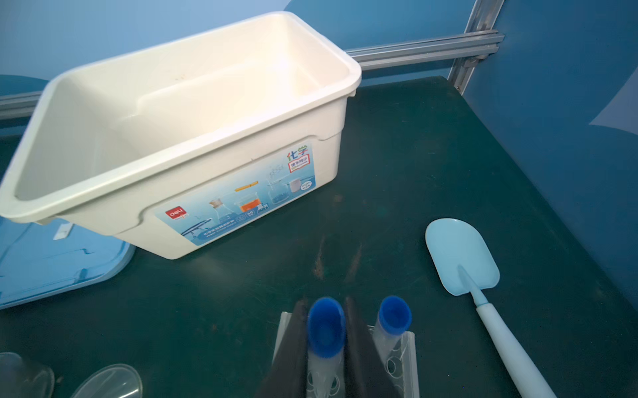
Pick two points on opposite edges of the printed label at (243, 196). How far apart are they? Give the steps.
Actual span ≈ 18.1 cm
Edges: (173, 228), (313, 165)
Apparent span = √((313 − 173)² + (228 − 165)²) = 154 px
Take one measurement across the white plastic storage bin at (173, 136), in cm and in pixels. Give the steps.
Actual span ≈ 26.4 cm
Edges: (153, 47), (209, 242)
Apparent span = √((209 − 153)² + (242 − 47)²) = 203 px
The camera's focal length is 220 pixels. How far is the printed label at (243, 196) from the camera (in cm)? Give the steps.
Distance from the camera = focal length × actual span ÷ apparent span = 220 × 18.1 ÷ 154 = 25.9 cm
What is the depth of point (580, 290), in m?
0.260
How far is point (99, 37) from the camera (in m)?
0.402
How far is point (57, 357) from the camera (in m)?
0.255
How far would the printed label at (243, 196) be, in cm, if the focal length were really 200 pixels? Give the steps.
Distance from the camera = focal length × actual span ÷ apparent span = 200 × 18.1 ÷ 154 = 23.5 cm
